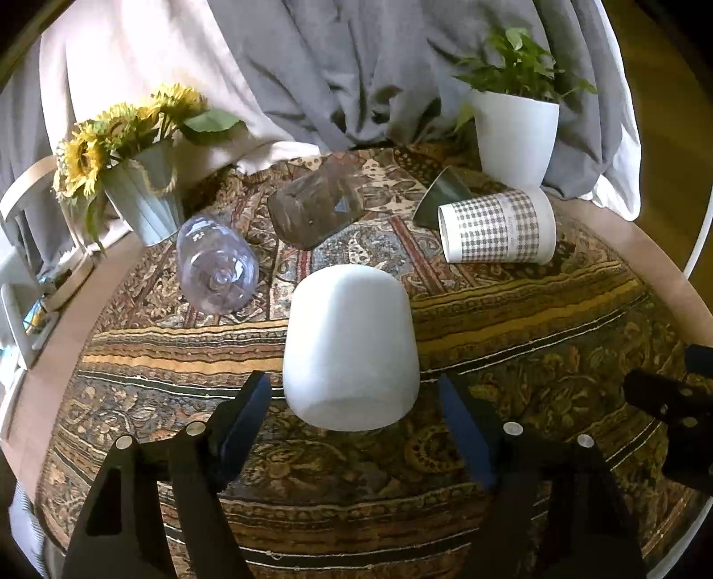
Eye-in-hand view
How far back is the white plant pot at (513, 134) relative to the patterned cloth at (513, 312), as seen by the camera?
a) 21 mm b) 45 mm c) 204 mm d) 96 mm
d
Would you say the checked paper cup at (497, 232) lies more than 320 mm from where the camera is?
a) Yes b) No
b
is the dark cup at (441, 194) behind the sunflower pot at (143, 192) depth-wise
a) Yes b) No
b
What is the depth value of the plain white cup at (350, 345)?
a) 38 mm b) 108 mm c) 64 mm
b
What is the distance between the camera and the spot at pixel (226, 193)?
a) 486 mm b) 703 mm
a
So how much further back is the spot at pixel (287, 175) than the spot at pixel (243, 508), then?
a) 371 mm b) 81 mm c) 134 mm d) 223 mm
a
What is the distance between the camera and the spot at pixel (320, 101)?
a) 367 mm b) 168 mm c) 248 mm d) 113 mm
a
